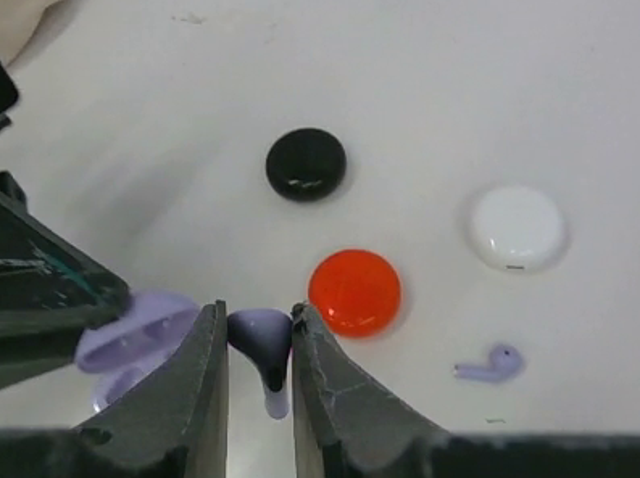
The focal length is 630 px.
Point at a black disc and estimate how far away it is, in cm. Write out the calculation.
Position in the image: (308, 155)
Edge pixels: (266, 164), (345, 164)
Span in pixels = 345 - 266 = 79 px
True span: about 4.7 cm
Depth = focal length * true span / span in pixels = 630 * 4.7 / 79 = 37.5 cm
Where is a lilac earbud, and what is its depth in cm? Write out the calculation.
Position in the image: (505, 359)
Edge pixels: (467, 379), (519, 353)
Span in pixels = sqrt((519 - 467)^2 + (379 - 353)^2) = 58 px
True span: about 2.8 cm
Depth = focal length * true span / span in pixels = 630 * 2.8 / 58 = 30.4 cm
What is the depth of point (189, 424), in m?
0.079
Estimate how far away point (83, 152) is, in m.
0.432
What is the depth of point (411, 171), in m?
0.376
